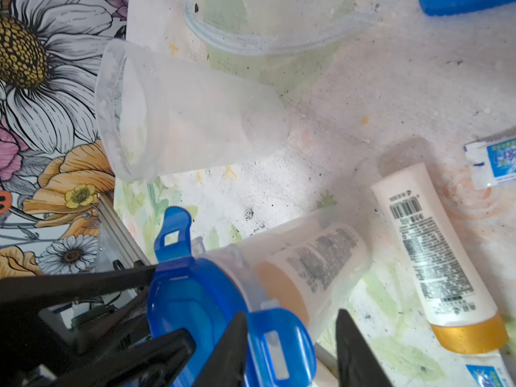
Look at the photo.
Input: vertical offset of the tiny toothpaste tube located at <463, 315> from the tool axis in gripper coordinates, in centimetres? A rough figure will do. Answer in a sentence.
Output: You'd move 6 centimetres down.
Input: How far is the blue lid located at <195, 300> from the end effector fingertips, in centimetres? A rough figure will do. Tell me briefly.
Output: 5 centimetres, roughly.
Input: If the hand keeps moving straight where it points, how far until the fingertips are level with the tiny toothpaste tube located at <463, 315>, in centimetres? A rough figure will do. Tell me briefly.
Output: Roughly 5 centimetres.
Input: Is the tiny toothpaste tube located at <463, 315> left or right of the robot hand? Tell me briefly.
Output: Right, as far as I can tell.
